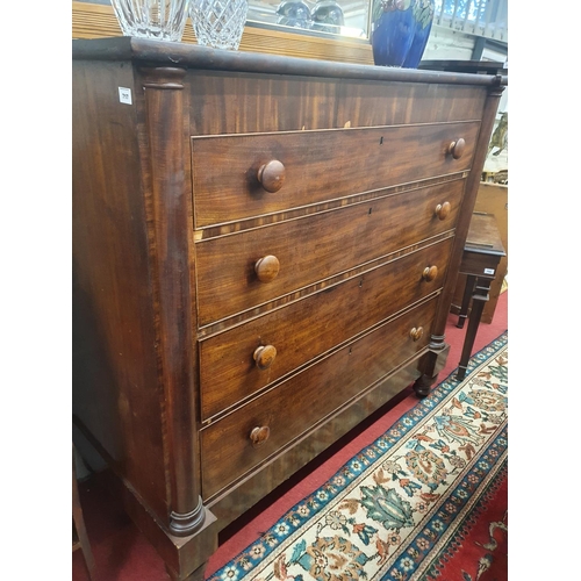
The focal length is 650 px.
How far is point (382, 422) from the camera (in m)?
2.643
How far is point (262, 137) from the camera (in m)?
1.533
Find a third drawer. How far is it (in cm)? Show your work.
Pixel: (311, 327)
Opposite edges: (202, 385), (449, 255)
Size in pixels = √((449 − 202)² + (385 − 255)²) = 279 px
Actual size ≈ 81.6 cm
Distance from the camera = focal length × actual size ÷ size in pixels = 650 × 81.6 ÷ 279 = 190.1 cm
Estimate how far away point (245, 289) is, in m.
1.651
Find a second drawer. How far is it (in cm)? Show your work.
Pixel: (316, 248)
Opposite edges: (198, 287), (460, 199)
Size in pixels = √((460 − 198)² + (287 − 199)²) = 276 px
Actual size ≈ 76.7 cm
Distance from the camera = focal length × actual size ÷ size in pixels = 650 × 76.7 ÷ 276 = 180.6 cm
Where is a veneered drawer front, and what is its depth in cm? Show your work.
Pixel: (317, 165)
Opposite edges: (194, 184), (475, 140)
Size in pixels = √((475 − 194)² + (184 − 140)²) = 284 px
Actual size ≈ 74.0 cm
Distance from the camera = focal length × actual size ÷ size in pixels = 650 × 74.0 ÷ 284 = 169.4 cm
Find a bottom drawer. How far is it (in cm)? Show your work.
Pixel: (307, 399)
Opposite edges: (202, 471), (435, 308)
Size in pixels = √((435 − 202)² + (471 − 308)²) = 284 px
Actual size ≈ 88.4 cm
Distance from the camera = focal length × actual size ÷ size in pixels = 650 × 88.4 ÷ 284 = 202.3 cm
